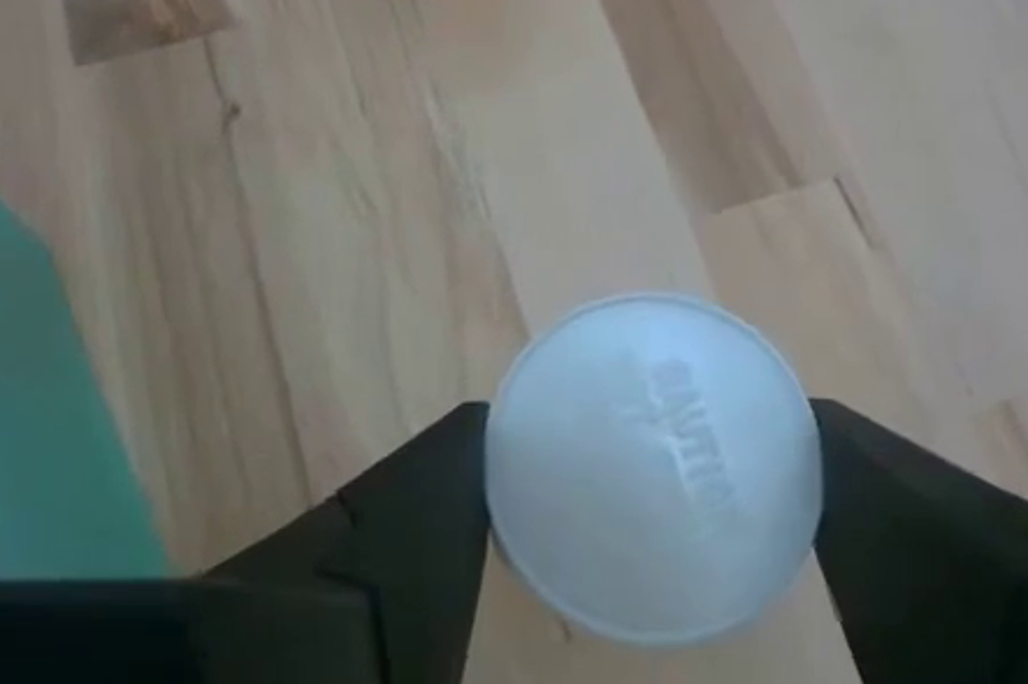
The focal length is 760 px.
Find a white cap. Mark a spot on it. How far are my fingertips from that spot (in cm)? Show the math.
Where the fingertips would meet: at (651, 429), depth: about 10.9 cm
White cap: at (653, 444), depth: about 9.2 cm
Forward = object depth - fingertip depth = 9.2 - 10.9 = -1.7 cm
Right of the fingertips: about -0.1 cm
Down from the fingertips: about -0.1 cm
Distance = sqrt(forward^2 + right^2 + down^2) = sqrt((-1.7)^2 + (-0.1)^2 + (-0.1)^2) = 1.7 cm
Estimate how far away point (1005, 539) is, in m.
0.065
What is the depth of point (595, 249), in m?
0.175
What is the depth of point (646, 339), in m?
0.097
